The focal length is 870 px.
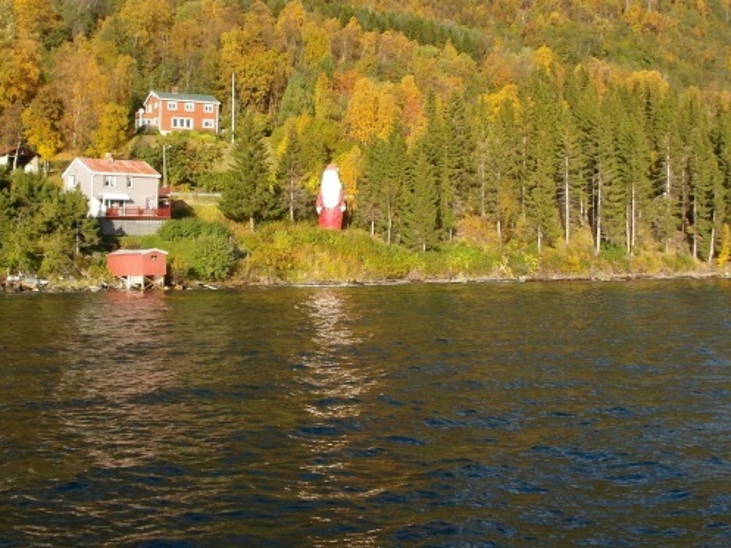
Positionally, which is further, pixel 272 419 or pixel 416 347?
pixel 416 347

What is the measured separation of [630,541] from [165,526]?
9.00 metres

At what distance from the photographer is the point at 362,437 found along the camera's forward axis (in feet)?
81.8

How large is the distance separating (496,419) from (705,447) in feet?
19.2

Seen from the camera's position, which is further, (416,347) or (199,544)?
(416,347)

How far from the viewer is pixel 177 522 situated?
17.9 m

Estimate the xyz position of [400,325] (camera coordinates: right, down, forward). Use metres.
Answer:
(1.95, 2.84, 49.96)

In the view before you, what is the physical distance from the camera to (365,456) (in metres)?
23.0

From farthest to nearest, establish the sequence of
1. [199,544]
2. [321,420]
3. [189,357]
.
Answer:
1. [189,357]
2. [321,420]
3. [199,544]

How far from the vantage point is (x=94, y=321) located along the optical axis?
51.2m

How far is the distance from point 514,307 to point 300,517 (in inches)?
1690

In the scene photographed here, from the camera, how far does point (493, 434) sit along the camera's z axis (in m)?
25.2

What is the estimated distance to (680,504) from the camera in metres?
19.6

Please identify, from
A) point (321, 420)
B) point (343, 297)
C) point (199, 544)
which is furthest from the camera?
point (343, 297)

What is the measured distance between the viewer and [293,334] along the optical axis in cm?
4607

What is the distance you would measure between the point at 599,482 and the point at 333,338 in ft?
81.0

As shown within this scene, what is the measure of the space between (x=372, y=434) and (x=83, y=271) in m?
56.3

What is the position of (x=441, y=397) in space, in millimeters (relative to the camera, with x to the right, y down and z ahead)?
(2562, 4128, 30220)

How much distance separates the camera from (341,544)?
17.0 meters

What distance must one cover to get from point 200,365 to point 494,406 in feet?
43.7

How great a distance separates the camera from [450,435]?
989 inches

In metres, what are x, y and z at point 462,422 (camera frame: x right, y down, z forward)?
(2.86, 4.37, 26.65)

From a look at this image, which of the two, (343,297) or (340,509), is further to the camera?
(343,297)
